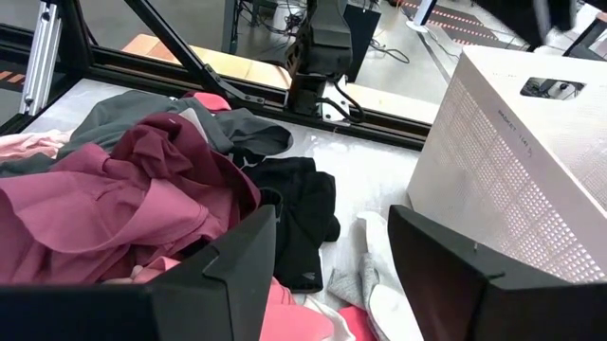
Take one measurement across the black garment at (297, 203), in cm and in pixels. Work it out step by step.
Actual span ≈ 16.3 cm
Edges: (284, 158), (322, 287)
Span in pixels = √((322 − 284)² + (287 − 158)²) = 134 px
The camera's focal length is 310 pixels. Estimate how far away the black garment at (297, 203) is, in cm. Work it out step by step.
Depth = focal length × actual span ÷ span in pixels = 310 × 16.3 ÷ 134 = 37.7 cm
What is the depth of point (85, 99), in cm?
45.1
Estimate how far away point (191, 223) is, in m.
0.240
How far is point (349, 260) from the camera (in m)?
0.366
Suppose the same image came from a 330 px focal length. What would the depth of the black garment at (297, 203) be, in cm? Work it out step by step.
Depth = focal length × actual span ÷ span in pixels = 330 × 16.3 ÷ 134 = 40.1 cm
